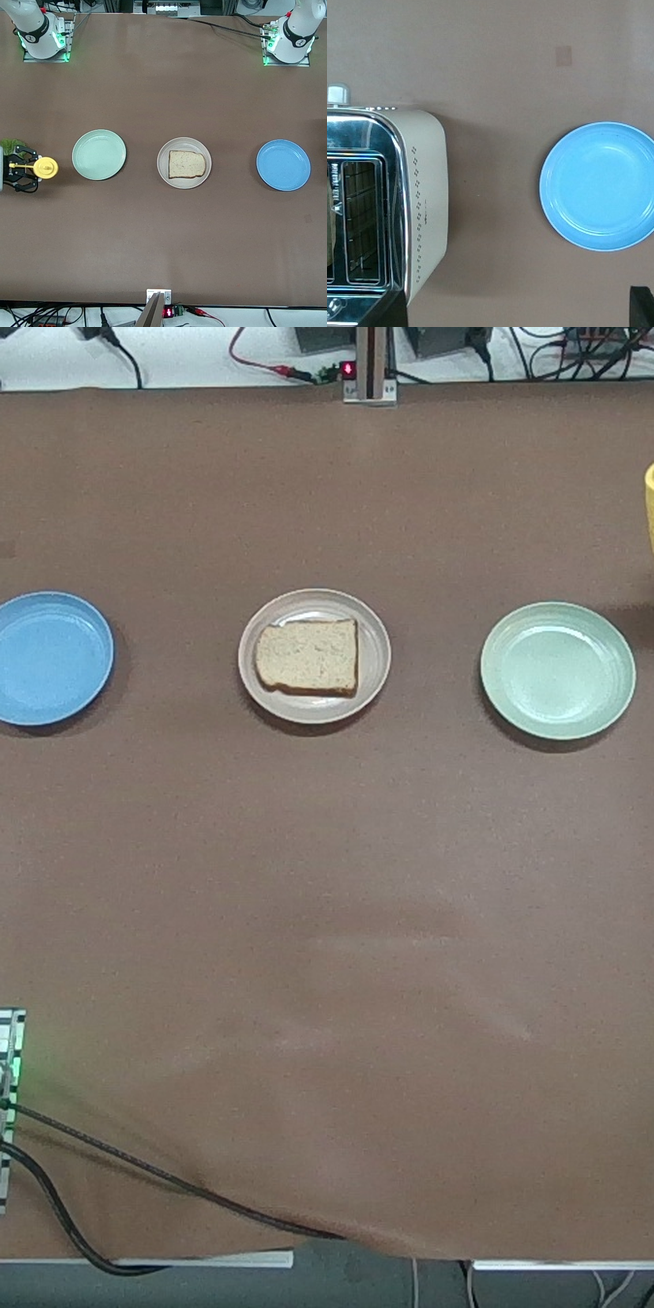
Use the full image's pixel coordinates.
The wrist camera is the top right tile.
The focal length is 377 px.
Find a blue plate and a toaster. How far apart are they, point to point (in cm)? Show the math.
Blue plate: at (606, 185), depth ~ 58.0 cm
Toaster: at (362, 210), depth ~ 43.6 cm
Difference across the image ~ 30.9 cm
Depth difference = 58.0 - 43.6 = 14.4 cm
Straight-line distance = sqrt(difference across the image**2 + depth difference**2) = sqrt(30.9**2 + 14.4**2) = 34.1 cm
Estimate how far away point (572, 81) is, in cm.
56.5
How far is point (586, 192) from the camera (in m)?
0.581
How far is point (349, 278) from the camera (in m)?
0.421
